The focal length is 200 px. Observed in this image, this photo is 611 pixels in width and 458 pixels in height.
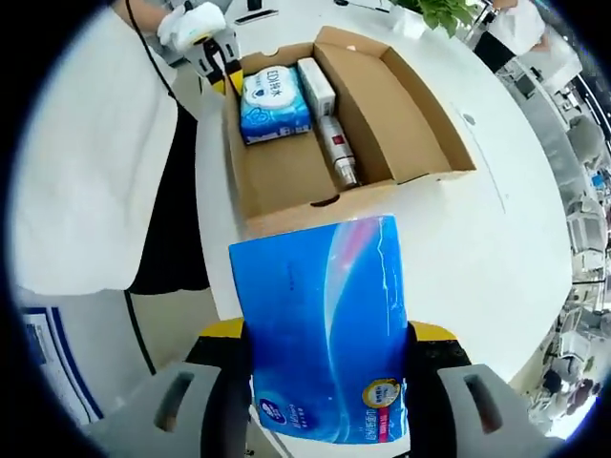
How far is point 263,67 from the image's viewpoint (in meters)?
0.246

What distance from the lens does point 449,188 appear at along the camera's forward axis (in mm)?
293

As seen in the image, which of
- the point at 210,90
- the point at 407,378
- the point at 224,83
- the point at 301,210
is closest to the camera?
the point at 407,378

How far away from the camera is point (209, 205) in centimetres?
27.0

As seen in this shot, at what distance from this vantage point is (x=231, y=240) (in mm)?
264

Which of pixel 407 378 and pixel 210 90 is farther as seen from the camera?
pixel 210 90

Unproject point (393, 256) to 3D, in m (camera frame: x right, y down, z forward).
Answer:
(0.032, 0.010, 0.084)

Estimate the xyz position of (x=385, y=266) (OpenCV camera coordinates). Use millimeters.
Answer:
(28, 14, 83)

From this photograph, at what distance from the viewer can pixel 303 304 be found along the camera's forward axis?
0.275ft

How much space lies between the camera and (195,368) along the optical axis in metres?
0.054

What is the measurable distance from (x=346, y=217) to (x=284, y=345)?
0.696ft

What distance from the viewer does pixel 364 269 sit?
8.3 centimetres

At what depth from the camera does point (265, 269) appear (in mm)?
90

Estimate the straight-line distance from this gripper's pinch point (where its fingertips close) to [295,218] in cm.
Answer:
11.1

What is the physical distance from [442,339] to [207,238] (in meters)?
0.295

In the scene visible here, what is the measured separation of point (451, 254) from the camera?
0.900 feet

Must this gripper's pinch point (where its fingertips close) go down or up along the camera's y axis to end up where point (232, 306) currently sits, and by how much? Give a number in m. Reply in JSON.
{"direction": "down", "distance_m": 0.047}

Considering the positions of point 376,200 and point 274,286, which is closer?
point 274,286

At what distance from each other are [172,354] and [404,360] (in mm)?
1493

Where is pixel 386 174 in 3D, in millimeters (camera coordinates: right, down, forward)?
(71, -63, 200)

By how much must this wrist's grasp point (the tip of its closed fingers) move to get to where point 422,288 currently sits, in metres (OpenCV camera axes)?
(0.141, 0.027, 0.136)

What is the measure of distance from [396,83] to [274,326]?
390 millimetres

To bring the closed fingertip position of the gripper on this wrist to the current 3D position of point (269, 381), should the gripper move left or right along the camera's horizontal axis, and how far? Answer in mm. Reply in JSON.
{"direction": "left", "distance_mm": 36}

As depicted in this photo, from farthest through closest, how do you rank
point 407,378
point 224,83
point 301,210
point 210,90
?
1. point 210,90
2. point 224,83
3. point 301,210
4. point 407,378

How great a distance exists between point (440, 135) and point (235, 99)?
333 mm

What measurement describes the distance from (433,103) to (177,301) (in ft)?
4.667
